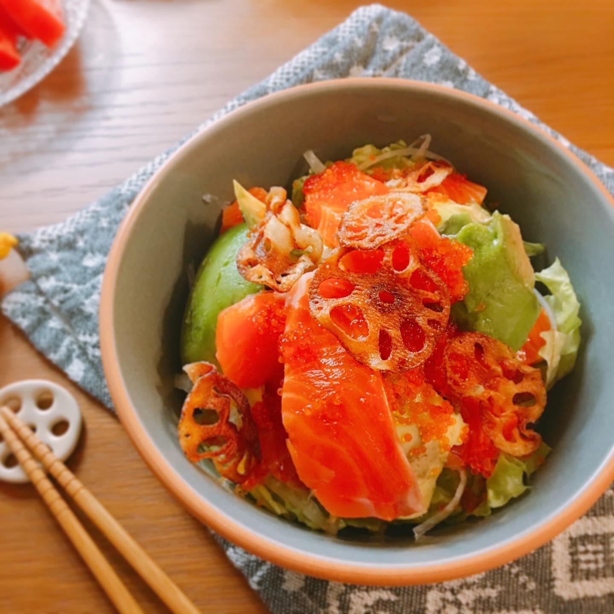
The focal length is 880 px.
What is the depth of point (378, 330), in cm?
23.9
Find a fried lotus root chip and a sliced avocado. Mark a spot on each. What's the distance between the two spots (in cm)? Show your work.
Fried lotus root chip: at (380, 304), depth ≈ 24.1 cm
Sliced avocado: at (497, 282), depth ≈ 26.0 cm
Gap in the image plane ≈ 3.7 cm
Depth gap = 26.0 − 24.1 = 1.9 cm
Straight-line distance = √(gap in the image plane² + depth gap²) = √(3.7² + 1.9²) = 4.2 cm
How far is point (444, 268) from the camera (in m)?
0.254
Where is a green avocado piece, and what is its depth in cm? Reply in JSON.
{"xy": [213, 294], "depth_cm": 27.6}
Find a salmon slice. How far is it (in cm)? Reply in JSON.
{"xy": [341, 424], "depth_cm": 24.1}
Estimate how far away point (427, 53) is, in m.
0.361
